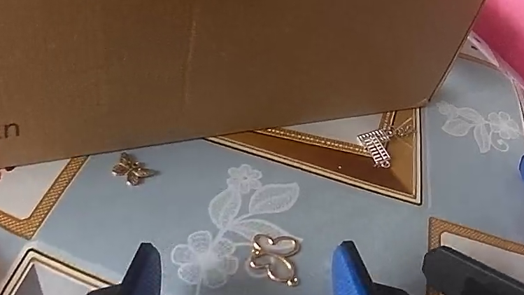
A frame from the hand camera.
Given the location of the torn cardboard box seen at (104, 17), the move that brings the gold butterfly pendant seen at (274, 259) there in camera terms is 5 centimeters to the left, 8 centimeters up and 3 centimeters back.
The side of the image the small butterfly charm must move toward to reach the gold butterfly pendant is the right.
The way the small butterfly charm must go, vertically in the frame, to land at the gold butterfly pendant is down.
